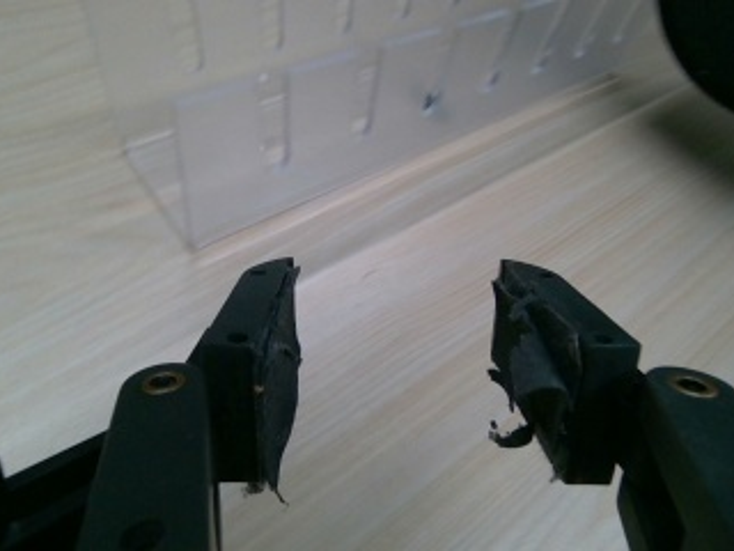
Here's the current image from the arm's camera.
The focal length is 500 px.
Pixel 297,223 sits 0.205m from the camera.
Pixel 297,122 sits 0.169m from the camera.
Pixel 659,448 sits 0.064m from the camera.
Pixel 517,373 sits 0.088m from the camera.
Pixel 498,175 sits 0.248m from the camera.
Pixel 620,425 sits 0.076m from the camera.
Pixel 244,430 sits 0.075m from the camera.
The distance separating pixel 498,175 and pixel 297,122 is roughly 0.119m.
